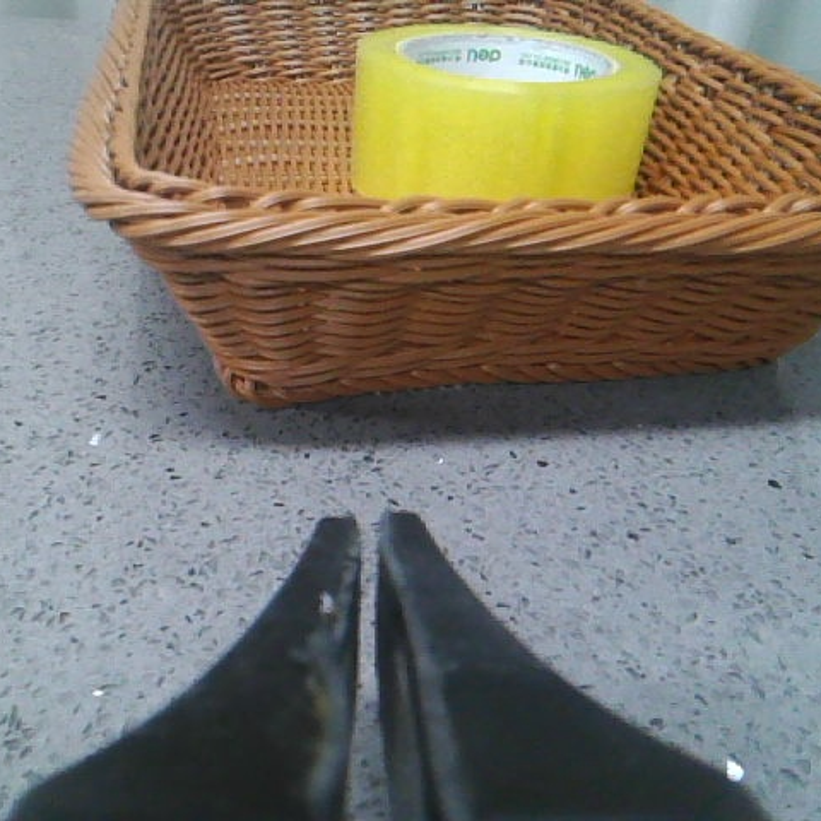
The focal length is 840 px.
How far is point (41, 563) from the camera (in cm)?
18.2
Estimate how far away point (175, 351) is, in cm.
25.2
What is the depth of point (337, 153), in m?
0.374
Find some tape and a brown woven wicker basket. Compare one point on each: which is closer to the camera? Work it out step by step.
Tape: at (493, 112), depth ≈ 27.6 cm
Brown woven wicker basket: at (767, 221), depth ≈ 19.1 cm
Compare the depths: 19.1 < 27.6
Closer: brown woven wicker basket
